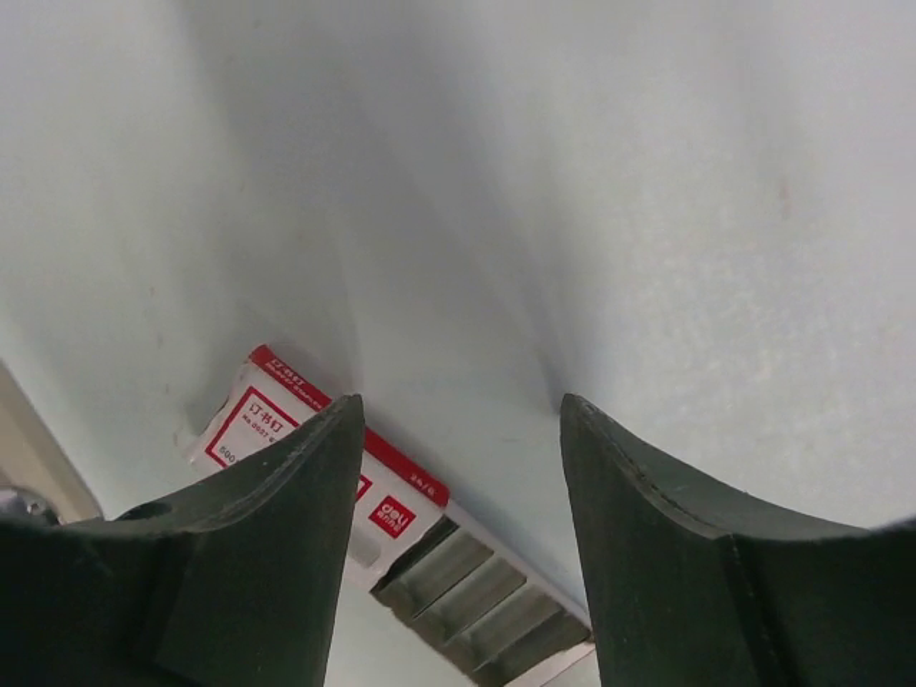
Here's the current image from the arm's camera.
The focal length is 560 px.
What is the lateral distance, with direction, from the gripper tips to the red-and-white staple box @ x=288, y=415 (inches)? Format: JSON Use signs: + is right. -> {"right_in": -1.9}
